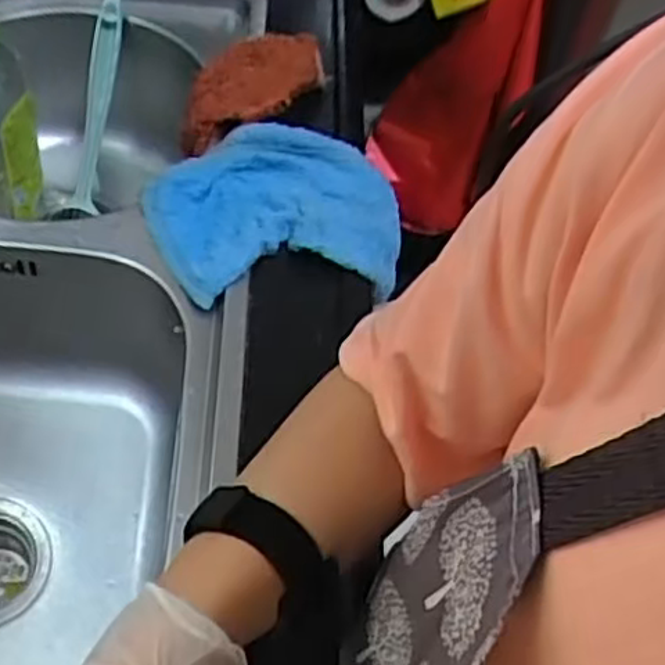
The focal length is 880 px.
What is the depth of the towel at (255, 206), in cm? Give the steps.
Edges: (143, 212), (399, 212)
True size ≈ 19.6 cm
Apparent size = 399 − 143 = 256 px
Depth = focal length × true size / apparent size = 880 × 19.6 / 256 = 67.4 cm
